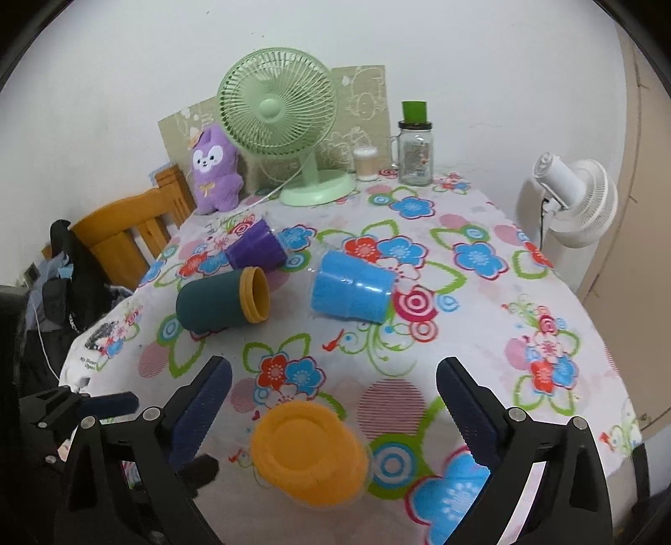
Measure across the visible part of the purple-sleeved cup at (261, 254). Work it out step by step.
Physical size ≈ 6.5 cm
Edges: (244, 232), (273, 270)
Apparent size = √((273 - 244)² + (270 - 232)²) = 48 px
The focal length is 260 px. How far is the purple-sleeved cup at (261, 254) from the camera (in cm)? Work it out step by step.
Distance from the camera = focal length × physical size / apparent size = 260 × 6.5 / 48 = 35.2 cm
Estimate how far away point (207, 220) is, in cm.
54.9
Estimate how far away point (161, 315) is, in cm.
32.9
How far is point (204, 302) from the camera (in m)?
0.261
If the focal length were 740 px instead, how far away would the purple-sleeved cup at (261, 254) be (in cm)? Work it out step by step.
Distance from the camera = focal length × physical size / apparent size = 740 × 6.5 / 48 = 100.2 cm
